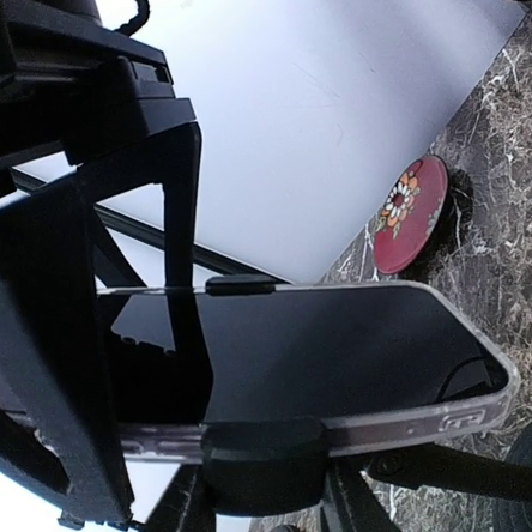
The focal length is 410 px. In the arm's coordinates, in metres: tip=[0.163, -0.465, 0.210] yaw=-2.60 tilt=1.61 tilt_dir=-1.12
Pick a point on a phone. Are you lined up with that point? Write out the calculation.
Phone: at (378, 358)
Where the gripper would land if lowered straight down: (267, 463)
Error right in the picture: about 0.028 m
Error up in the picture: about 0.019 m
Picture right, in the arm's axes = (cos(yaw), sin(yaw)) = (cos(-2.60), sin(-2.60)) = (-0.857, -0.516)
Picture up, in the arm's axes = (-sin(yaw), cos(yaw)) = (0.516, -0.857)
Move = error right * picture right + error up * picture up = 0.028 * (-0.857, -0.516) + 0.019 * (0.516, -0.857) = (-0.014, -0.031) m
Target = tip + move = (0.163, -0.465) + (-0.014, -0.031) = (0.149, -0.496) m
Distance to move = sqrt((-0.014)^2 + (-0.031)^2) = 0.034 m
Lined up (within 0.02 m)? 0.034 >= 0.02, so no
